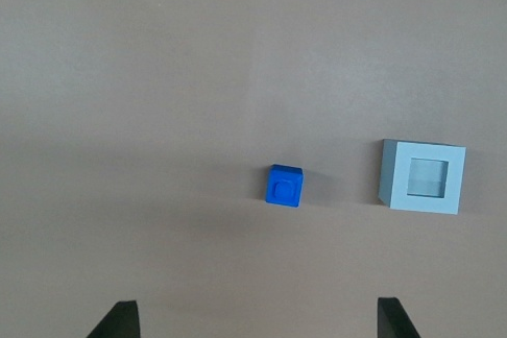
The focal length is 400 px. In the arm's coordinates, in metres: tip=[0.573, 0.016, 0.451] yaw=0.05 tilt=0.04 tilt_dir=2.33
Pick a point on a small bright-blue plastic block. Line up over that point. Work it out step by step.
Small bright-blue plastic block: pixel (286, 178)
Where the gripper would land: (291, 164)
Gap right in the picture: about -0.005 m
Gap up in the picture: about -0.013 m
Picture right, in the arm's axes = (cos(yaw), sin(yaw)) = (cos(0.05), sin(0.05)) = (0.999, 0.050)
Picture up, in the arm's axes = (-sin(yaw), cos(yaw)) = (-0.050, 0.999)
Move = gap right * picture right + gap up * picture up = -0.005 * (0.999, 0.050) + (-0.013) * (-0.050, 0.999) = (-0.004, -0.013) m
Goal = tip + move = (0.573, 0.016) + (-0.004, -0.013) = (0.569, 0.003) m
Distance to move = sqrt((-0.004)^2 + (-0.013)^2) = 0.014 m
Already lined up (within 0.02 m)? 0.014 < 0.02, so yes
